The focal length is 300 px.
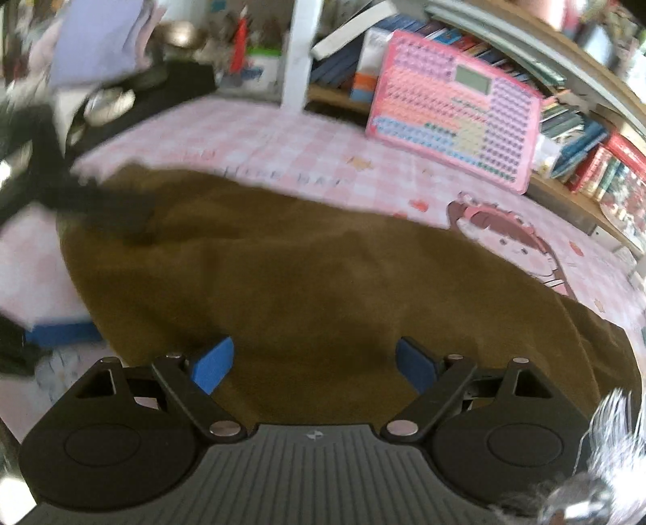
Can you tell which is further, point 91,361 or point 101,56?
point 101,56

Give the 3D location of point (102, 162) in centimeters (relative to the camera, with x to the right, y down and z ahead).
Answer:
(-27.0, -13.7, 30.2)

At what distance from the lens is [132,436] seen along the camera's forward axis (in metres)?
0.05

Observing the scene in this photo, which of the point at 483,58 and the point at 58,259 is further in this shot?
the point at 483,58

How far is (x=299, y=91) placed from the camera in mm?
478

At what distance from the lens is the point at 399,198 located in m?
0.33

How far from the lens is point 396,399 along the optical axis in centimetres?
13.6

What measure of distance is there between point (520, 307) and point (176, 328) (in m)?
0.25

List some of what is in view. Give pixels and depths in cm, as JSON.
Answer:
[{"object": "tape roll", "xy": [109, 101], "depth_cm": 34.6}, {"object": "trousers", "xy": [323, 291], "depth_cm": 17.2}]

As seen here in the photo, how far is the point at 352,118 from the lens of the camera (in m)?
0.52

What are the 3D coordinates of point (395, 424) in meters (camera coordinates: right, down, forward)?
(0.018, 0.033, 0.057)

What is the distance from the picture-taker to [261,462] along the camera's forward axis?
47 mm

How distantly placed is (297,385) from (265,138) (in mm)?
350

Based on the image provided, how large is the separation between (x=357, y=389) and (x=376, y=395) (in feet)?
0.03

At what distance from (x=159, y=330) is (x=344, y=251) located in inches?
4.76

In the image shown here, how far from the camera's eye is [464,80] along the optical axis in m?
0.39

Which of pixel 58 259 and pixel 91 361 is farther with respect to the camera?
pixel 58 259

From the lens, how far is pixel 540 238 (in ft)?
1.16
